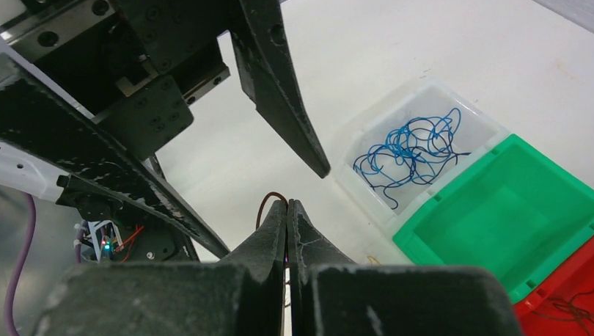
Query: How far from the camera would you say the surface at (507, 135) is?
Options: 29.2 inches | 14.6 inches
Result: 14.6 inches
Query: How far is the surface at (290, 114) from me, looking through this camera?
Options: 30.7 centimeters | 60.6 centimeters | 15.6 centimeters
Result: 15.6 centimeters
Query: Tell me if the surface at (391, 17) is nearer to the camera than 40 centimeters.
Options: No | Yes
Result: No
